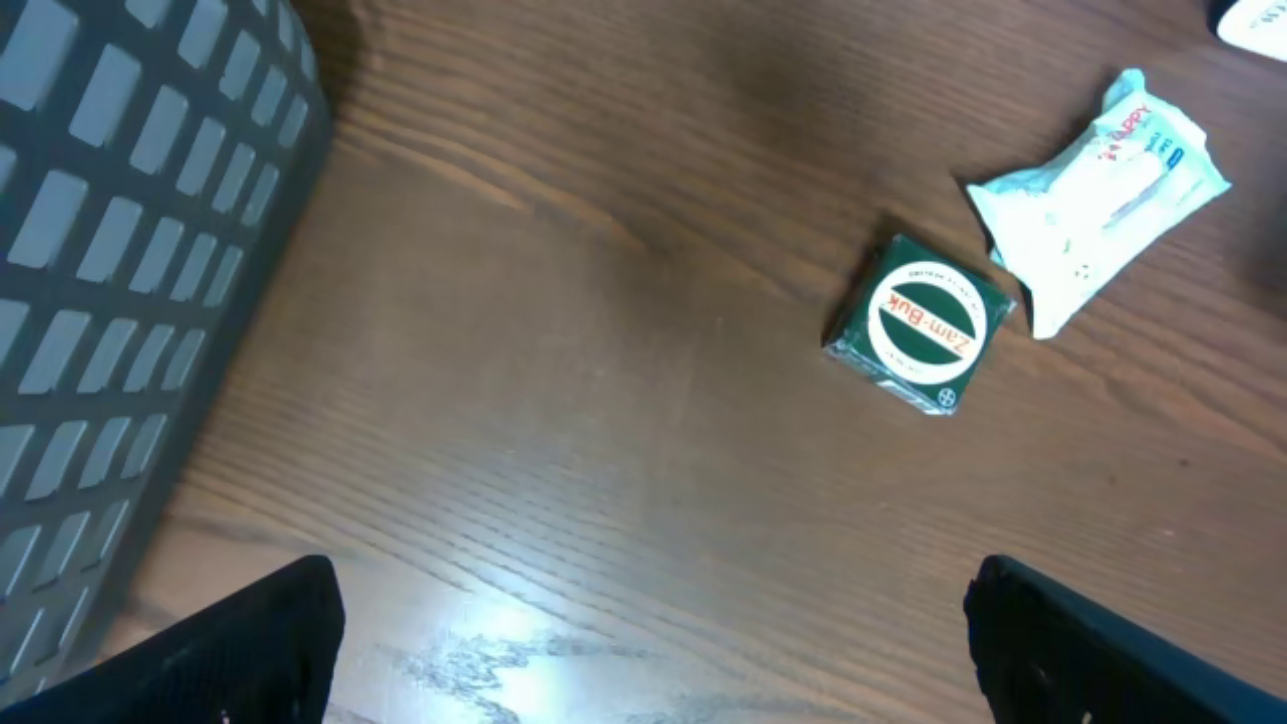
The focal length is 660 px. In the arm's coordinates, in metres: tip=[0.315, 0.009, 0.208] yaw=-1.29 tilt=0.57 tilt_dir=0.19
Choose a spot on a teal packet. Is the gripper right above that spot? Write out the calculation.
Teal packet: at (917, 328)
Spot straight below the gripper: (617, 483)
Offset right in the picture ≈ 0.134 m
Offset up in the picture ≈ 0.073 m
Picture right, in the arm's axes = (cos(yaw), sin(yaw)) = (cos(-1.29), sin(-1.29)) = (0.277, -0.961)
Picture up, in the arm's axes = (-sin(yaw), cos(yaw)) = (0.961, 0.277)
Move = offset right * picture right + offset up * picture up = 0.134 * (0.277, -0.961) + 0.073 * (0.961, 0.277) = (0.107, -0.109) m
Target = tip + move = (0.315, 0.009) + (0.107, -0.109) = (0.422, -0.100) m
Length of the move = sqrt(0.107^2 + (-0.109)^2) = 0.153 m
Lined up (within 0.02 m)? 0.153 >= 0.02, so no
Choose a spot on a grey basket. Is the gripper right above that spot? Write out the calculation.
Grey basket: at (167, 121)
Spot straight below the gripper: (617, 483)
Offset right in the picture ≈ -0.141 m
Offset up in the picture ≈ 0.115 m
Picture right, in the arm's axes = (cos(yaw), sin(yaw)) = (cos(-1.29), sin(-1.29)) = (0.277, -0.961)
Picture up, in the arm's axes = (-sin(yaw), cos(yaw)) = (0.961, 0.277)
Move = offset right * picture right + offset up * picture up = -0.141 * (0.277, -0.961) + 0.115 * (0.961, 0.277) = (0.071, 0.167) m
Target = tip + move = (0.315, 0.009) + (0.071, 0.167) = (0.386, 0.176) m
Length of the move = sqrt(0.071^2 + 0.167^2) = 0.181 m
Lined up (within 0.02 m)? 0.181 >= 0.02, so no
